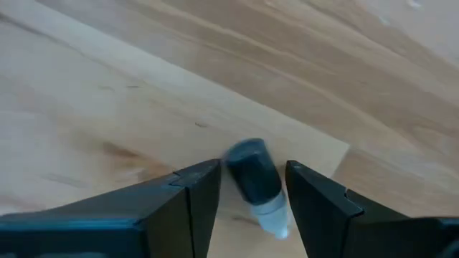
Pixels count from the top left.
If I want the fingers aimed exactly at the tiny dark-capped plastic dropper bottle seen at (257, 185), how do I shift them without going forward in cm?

0.1 to the right; 0.8 down

